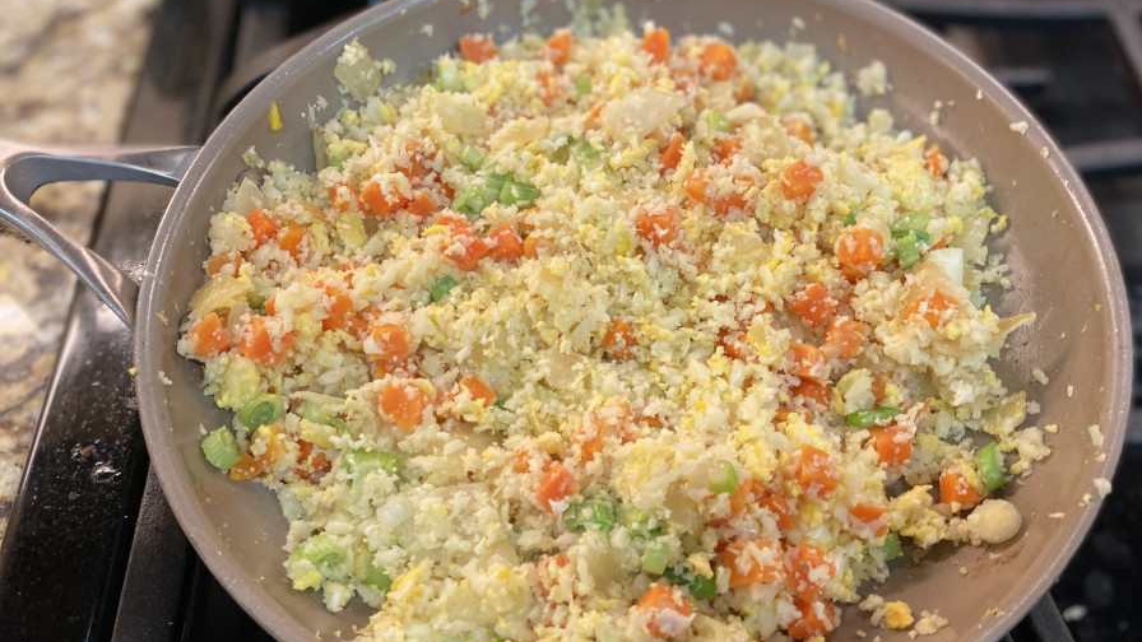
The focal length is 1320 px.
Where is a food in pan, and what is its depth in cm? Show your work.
Location: (613, 370)
Edges: (180, 344), (1034, 408)
Apparent span = √((1034 − 180)² + (408 − 344)²) = 856 px
Real span ≈ 27.0 cm
Distance = focal length × real span ÷ apparent span = 1320 × 27.0 ÷ 856 = 41.6 cm
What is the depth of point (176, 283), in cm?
39.5
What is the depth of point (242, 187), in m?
0.42
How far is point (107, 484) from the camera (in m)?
0.41
